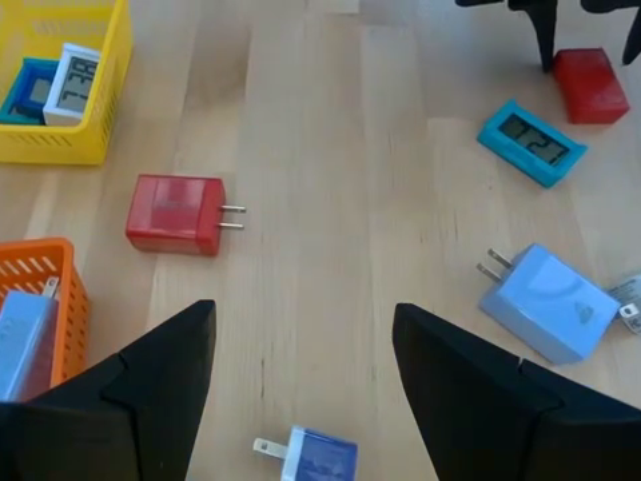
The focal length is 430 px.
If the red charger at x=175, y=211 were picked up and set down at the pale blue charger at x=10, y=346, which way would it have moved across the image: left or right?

Left

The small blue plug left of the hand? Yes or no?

No

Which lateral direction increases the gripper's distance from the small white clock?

Right

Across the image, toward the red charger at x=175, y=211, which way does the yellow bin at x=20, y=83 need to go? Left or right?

Right

